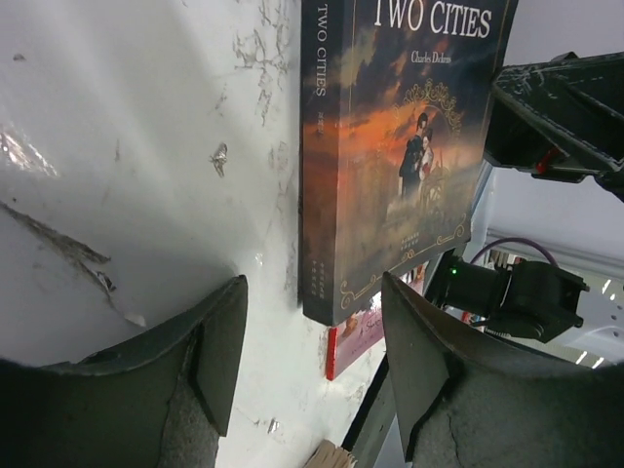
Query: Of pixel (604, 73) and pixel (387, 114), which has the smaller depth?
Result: pixel (387, 114)
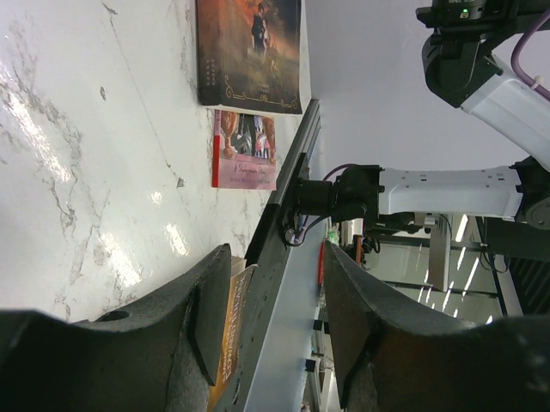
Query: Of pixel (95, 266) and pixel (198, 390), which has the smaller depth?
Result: pixel (198, 390)
